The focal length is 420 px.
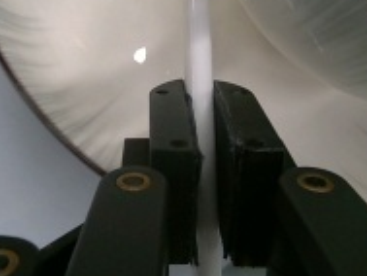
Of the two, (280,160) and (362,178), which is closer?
(280,160)

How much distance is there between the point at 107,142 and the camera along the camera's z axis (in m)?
0.114

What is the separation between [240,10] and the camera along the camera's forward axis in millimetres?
148

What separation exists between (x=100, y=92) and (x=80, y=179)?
0.027 meters

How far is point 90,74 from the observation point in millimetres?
125

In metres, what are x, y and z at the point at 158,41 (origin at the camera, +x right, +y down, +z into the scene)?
(-0.008, -0.032, 0.136)

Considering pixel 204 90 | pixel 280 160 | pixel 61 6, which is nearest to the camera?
pixel 280 160

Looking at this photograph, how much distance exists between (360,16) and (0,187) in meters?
0.101

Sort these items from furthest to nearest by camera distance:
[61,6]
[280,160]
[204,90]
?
[61,6] > [204,90] > [280,160]

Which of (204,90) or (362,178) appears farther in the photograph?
(362,178)

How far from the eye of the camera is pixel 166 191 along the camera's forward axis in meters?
0.071

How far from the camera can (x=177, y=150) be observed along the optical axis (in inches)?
3.05

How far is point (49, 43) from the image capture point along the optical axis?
119 mm

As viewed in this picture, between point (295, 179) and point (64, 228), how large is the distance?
0.238ft

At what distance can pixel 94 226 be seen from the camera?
0.063 metres

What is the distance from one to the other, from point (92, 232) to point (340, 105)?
112 mm

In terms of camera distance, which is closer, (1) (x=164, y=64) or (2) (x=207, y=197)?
(2) (x=207, y=197)

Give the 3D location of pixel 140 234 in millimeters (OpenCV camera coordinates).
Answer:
(-6, 14, 62)

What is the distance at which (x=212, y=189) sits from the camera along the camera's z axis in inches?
3.71

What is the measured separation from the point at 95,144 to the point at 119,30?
0.045 metres

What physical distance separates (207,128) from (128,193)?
1.29 inches

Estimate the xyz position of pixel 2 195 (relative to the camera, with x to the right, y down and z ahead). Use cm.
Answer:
(-5.2, 1.6, 11.8)

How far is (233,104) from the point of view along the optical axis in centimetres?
9.3
